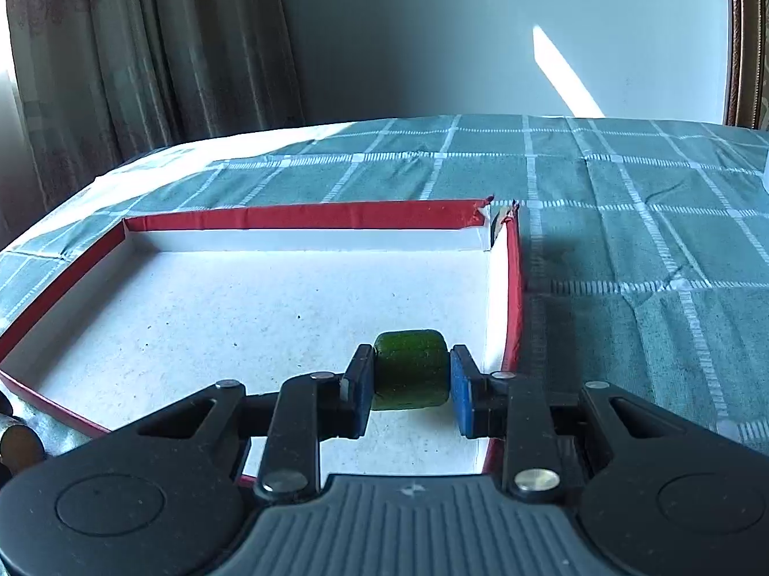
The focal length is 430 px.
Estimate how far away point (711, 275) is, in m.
0.224
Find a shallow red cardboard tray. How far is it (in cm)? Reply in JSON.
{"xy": [302, 217], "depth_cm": 29.1}
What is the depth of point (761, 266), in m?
0.223
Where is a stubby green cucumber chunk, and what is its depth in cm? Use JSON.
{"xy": [411, 375], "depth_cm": 13.3}
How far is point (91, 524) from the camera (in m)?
0.037
